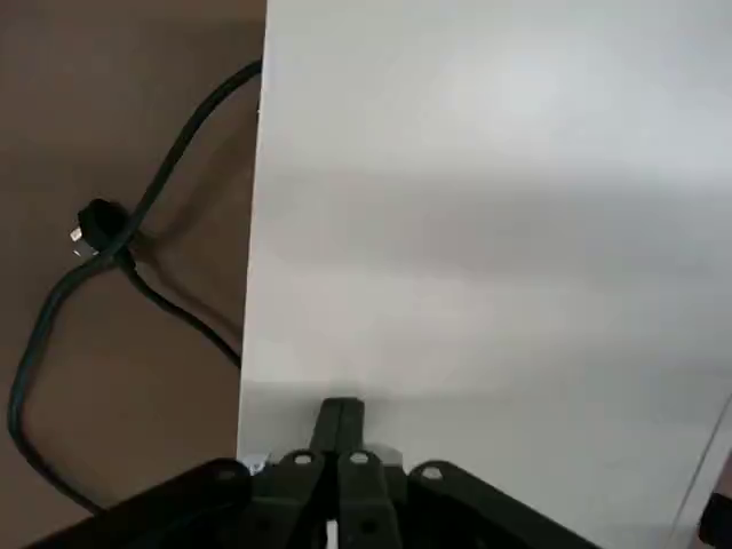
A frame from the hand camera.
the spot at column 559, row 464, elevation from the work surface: 0 millimetres
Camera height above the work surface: 133 millimetres
